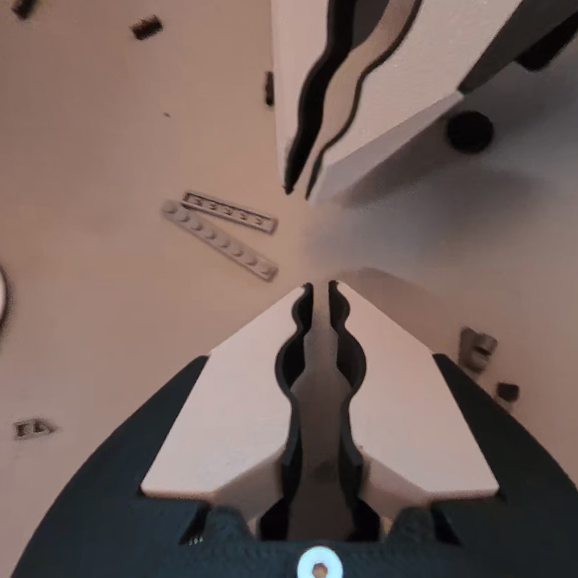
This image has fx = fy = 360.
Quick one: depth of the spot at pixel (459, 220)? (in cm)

17 centimetres

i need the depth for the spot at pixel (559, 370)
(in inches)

6 inches

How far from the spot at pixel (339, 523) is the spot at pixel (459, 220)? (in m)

0.15 metres

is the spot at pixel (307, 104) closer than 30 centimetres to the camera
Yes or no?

Yes

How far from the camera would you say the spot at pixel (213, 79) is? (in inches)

8 inches

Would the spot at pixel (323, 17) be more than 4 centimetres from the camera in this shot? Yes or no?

Yes

